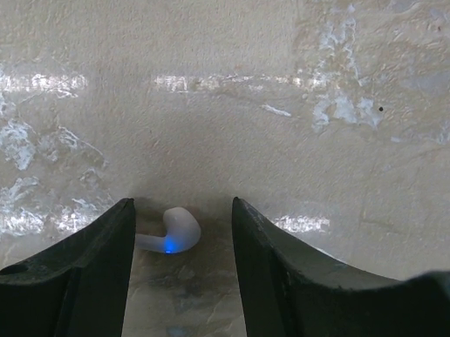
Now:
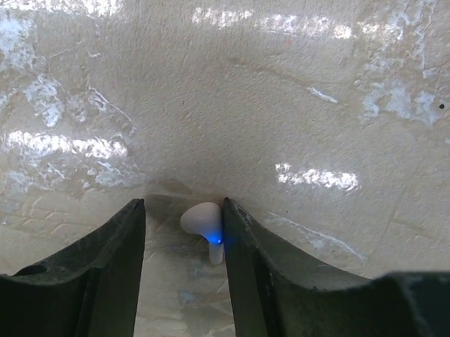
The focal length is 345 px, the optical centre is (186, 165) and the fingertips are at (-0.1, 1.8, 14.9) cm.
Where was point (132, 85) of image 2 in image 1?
[100, 120]
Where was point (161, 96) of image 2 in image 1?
[129, 127]
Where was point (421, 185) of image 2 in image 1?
[380, 183]
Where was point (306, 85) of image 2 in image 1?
[261, 103]
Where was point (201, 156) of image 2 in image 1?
[173, 181]
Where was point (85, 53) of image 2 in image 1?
[53, 95]
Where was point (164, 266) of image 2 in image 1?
[149, 302]
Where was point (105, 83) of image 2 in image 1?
[75, 121]
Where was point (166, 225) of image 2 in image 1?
[148, 255]
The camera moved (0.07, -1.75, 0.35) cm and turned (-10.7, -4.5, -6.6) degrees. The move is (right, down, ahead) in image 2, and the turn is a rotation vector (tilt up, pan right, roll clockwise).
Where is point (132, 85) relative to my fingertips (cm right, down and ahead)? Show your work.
In image 1: (100, 120)
Lens distortion: small
Without the rotation = (100, 120) rotated by (10.7, 4.5, 6.6) degrees = (135, 45)
Parallax in y = 45 − 85 = -40 px
Pixels from centre = 45 − 165 = -120 px
Depth = (focal length × move down − pixels from centre × move ahead) / parallax = (345 × (-1.75) − (-120) × 0.35) / (-40) = (-603.75 − (-42)) / (-40) = -561.75 / (-40) = 14.0 cm
Right of the camera = (x − centre x) × depth / focal length = (132 − 186) × 14.0 / 345 = -2.2 cm
Down from the camera = (y − centre y) × depth / focal length = (85 − 165) × 14.0 / 345 = -3.2 cm
Offset = (right, down, depth) − fingertips = (-2.2, -3.2, 14.0) − (-0.1, 1.8, 14.9) = (-2.1, -5.0, -0.9) cm
If I closed now, would that point be between the fingertips? no
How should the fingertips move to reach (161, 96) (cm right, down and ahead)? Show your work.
In image 1: (129, 127)
Lens distortion: small
Without the rotation = (129, 127) rotated by (10.7, 4.5, 6.6) degrees = (163, 55)
Parallax in y = 55 − 96 = -41 px
Pixels from centre = 55 − 165 = -110 px
Depth = (focal length × move down − pixels from centre × move ahead) / parallax = (345 × (-1.75) − (-110) × 0.35) / (-41) = (-603.75 − (-38.5)) / (-41) = -565.25 / (-41) = 13.8 cm
Right of the camera = (x − centre x) × depth / focal length = (161 − 186) × 13.8 / 345 = -1.0 cm
Down from the camera = (y − centre y) × depth / focal length = (96 − 165) × 13.8 / 345 = -2.8 cm
Offset = (right, down, depth) − fingertips = (-1.0, -2.8, 13.8) − (-0.1, 1.8, 14.9) = (-0.9, -4.6, -1.1) cm
If I closed now, would that point be between the fingertips? no
